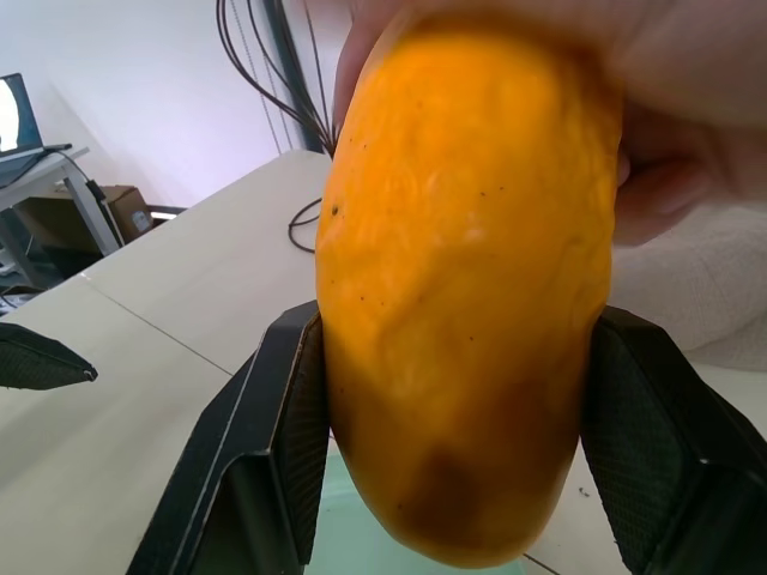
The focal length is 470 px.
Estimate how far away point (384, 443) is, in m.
0.071
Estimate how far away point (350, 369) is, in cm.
7.2
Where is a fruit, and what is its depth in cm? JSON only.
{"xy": [466, 300], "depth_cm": 6.4}
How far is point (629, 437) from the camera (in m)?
0.067
